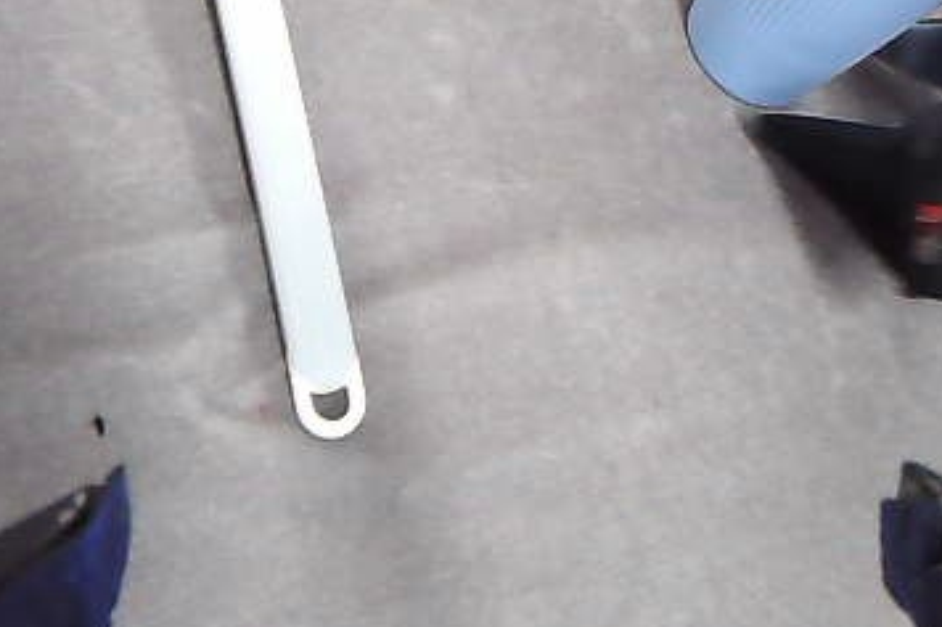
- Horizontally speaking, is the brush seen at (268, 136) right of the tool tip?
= nope
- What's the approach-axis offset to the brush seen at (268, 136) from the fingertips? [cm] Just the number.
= 22.7
